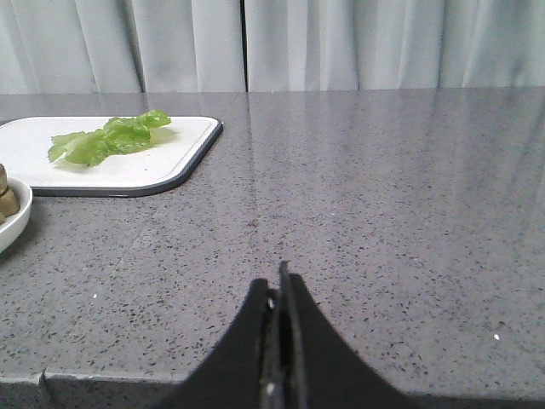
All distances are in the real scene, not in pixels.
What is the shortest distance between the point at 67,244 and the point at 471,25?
0.68 m

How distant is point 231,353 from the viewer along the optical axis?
7.7 centimetres

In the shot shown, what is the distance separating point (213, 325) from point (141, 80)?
66.8cm

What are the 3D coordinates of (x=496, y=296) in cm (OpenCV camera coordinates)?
(13.0, 5.9, 24.3)

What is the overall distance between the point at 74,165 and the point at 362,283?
0.33 meters

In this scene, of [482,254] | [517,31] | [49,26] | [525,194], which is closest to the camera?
[482,254]

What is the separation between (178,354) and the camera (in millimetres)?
212

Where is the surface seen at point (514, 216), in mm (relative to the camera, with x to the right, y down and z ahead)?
(188, 17, 325)

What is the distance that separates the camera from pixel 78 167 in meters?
0.43

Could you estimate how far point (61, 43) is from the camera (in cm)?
76.2

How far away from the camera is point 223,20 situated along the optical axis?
0.72 metres

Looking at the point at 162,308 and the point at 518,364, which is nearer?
the point at 518,364

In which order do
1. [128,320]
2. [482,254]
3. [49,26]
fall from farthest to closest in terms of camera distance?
1. [49,26]
2. [482,254]
3. [128,320]

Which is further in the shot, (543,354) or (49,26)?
(49,26)

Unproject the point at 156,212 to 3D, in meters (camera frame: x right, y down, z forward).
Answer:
(-0.095, 0.015, 0.351)

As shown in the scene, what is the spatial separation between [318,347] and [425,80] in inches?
29.01

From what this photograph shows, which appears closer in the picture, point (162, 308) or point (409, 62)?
point (162, 308)

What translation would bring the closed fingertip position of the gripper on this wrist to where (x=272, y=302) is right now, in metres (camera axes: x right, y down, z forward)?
(-0.002, -0.007, -0.019)

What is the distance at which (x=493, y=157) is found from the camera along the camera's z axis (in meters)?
0.44

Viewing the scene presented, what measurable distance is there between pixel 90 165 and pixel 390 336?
344 mm

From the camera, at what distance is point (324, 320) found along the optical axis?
0.09 metres

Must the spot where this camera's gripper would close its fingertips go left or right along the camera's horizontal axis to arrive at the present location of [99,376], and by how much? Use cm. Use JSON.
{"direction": "left", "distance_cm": 8.5}

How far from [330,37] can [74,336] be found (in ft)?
2.03

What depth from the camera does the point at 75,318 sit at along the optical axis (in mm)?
239

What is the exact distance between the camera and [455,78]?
730 mm

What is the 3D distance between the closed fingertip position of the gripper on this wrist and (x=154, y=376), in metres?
0.12

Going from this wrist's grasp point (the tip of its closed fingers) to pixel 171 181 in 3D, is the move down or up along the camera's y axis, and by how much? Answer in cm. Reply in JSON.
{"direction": "up", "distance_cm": 4.4}
